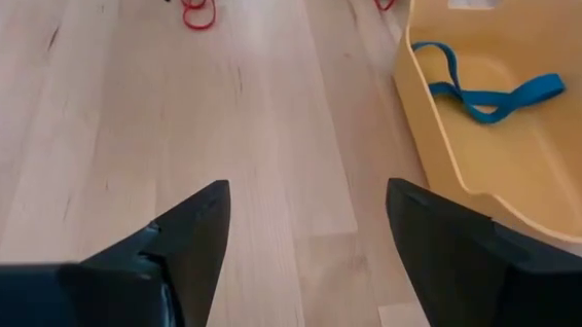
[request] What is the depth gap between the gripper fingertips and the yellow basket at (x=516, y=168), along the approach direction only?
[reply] 14.8 cm
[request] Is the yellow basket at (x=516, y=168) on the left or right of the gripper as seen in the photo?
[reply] right
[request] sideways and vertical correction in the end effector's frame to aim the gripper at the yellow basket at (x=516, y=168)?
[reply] 18.7 cm right, 5.9 cm down
